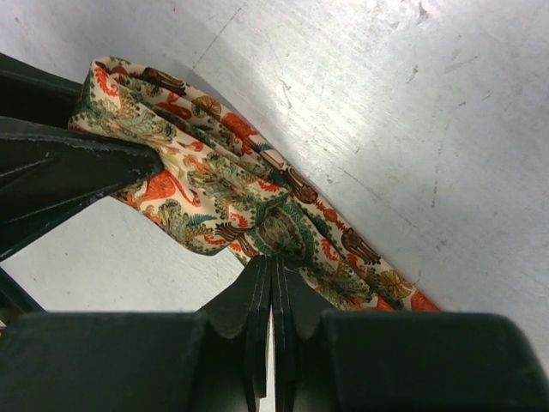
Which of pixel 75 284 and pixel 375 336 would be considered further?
pixel 75 284

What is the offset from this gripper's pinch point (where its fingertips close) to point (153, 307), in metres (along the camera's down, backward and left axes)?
(0.055, -0.090, 0.082)

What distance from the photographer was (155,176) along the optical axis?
13.9cm

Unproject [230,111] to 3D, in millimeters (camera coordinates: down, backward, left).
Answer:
(-40, -143, 18)

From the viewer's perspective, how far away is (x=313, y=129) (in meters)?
0.134

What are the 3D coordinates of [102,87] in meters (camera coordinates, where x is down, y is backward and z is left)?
(-0.038, -0.109, 0.056)

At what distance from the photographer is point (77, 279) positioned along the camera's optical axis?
277 mm

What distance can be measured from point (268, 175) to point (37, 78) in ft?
0.296

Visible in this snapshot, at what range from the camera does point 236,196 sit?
13.6 centimetres

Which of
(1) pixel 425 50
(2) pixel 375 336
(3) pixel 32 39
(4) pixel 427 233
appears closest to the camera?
(2) pixel 375 336

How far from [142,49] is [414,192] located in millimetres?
136

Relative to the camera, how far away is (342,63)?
0.119 meters

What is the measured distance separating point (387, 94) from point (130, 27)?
0.120m

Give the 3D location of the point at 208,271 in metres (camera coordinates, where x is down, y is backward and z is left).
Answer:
(0.039, -0.196, 0.037)

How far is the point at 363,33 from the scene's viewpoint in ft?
0.369

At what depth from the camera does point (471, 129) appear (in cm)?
10.9

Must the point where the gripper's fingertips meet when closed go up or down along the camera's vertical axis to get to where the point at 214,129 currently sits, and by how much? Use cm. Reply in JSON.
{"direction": "up", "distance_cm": 5.0}

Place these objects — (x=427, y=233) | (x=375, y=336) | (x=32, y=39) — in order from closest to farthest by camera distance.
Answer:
(x=375, y=336)
(x=427, y=233)
(x=32, y=39)

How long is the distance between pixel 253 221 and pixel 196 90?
58 millimetres

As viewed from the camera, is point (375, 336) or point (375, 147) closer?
point (375, 336)

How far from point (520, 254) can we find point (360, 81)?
8.3 cm

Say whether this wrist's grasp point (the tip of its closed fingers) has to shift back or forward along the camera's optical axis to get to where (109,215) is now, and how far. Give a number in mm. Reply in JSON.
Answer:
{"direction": "forward", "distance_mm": 71}

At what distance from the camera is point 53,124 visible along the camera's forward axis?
0.118 metres

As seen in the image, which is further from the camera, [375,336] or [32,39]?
[32,39]

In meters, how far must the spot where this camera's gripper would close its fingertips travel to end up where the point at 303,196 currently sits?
0.028

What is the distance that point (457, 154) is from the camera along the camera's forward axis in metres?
0.114

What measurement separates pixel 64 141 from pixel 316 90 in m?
0.090
